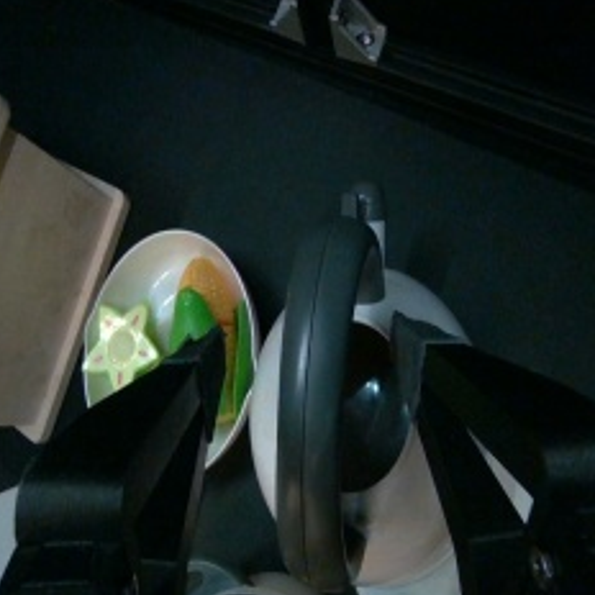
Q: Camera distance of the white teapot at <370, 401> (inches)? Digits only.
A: 6.8
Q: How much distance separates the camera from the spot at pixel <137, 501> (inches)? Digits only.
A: 3.0
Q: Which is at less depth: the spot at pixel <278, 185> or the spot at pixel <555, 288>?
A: spot at pixel <555, 288>
